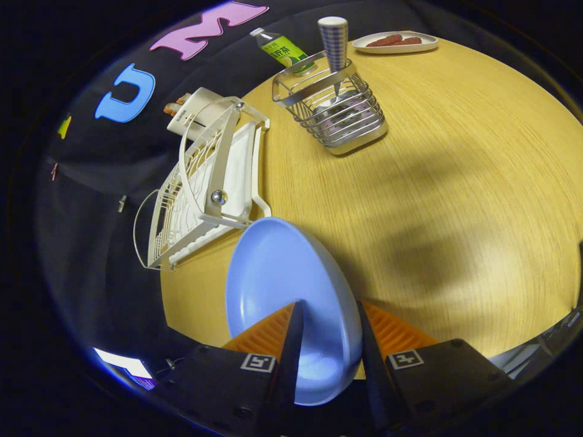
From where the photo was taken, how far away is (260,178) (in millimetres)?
269

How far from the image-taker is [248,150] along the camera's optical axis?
302mm

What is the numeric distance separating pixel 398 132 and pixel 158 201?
1.913 ft

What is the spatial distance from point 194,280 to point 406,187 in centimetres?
40.5

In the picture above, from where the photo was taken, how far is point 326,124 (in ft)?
0.516

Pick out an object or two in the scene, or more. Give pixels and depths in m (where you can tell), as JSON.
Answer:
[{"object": "light blue plate", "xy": [283, 285]}, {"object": "wire basket", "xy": [332, 109]}, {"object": "wooden table", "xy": [469, 182], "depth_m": 0.111}, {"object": "white box", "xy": [189, 110], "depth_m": 0.347}, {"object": "green-labelled bottle", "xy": [283, 52]}, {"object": "white dish rack", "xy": [207, 188], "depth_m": 0.178}]

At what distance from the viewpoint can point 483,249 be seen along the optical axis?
93 millimetres

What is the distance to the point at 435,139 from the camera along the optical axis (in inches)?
5.40

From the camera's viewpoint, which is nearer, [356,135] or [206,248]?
[356,135]

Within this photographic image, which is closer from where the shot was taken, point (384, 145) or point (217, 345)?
point (384, 145)

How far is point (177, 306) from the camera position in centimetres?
42.0

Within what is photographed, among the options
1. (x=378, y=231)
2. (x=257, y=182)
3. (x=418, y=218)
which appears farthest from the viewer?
(x=257, y=182)

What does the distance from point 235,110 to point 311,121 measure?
186 millimetres

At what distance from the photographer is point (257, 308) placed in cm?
20.4

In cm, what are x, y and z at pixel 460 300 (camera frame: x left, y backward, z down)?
(-12.1, -9.4, 7.0)

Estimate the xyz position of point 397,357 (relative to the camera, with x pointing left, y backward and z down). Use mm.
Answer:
(-40, -53, 65)

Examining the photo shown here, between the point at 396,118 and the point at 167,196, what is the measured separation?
2.028 ft

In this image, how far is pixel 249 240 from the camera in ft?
0.695
